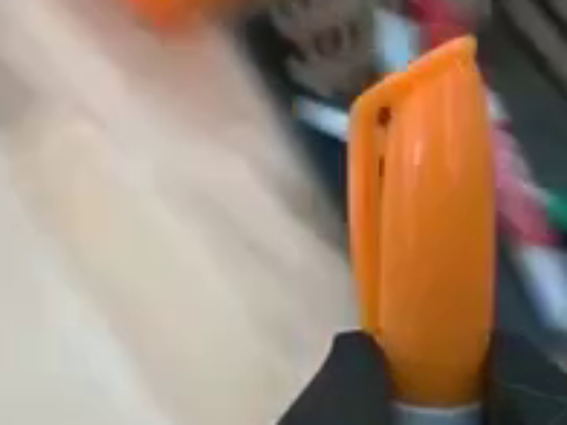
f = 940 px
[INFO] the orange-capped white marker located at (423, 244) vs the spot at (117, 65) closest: the orange-capped white marker located at (423, 244)
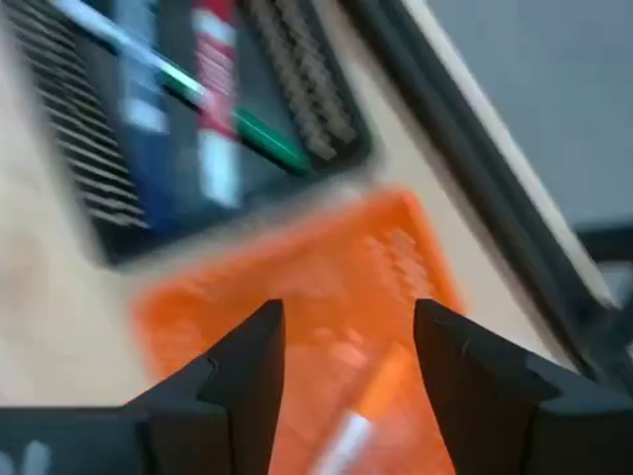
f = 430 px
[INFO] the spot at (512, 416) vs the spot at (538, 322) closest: the spot at (512, 416)
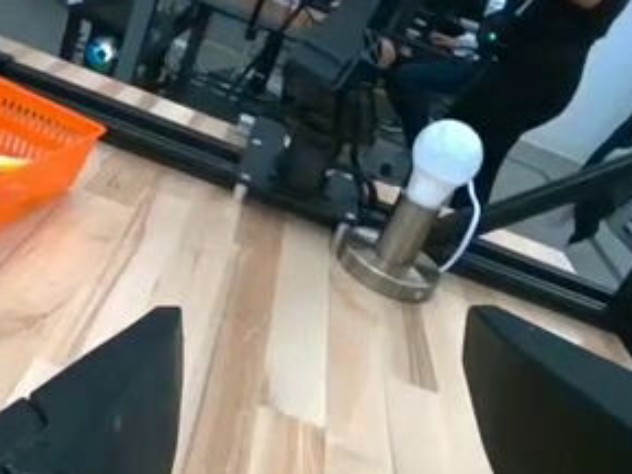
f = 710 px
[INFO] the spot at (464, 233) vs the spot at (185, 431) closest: the spot at (185, 431)
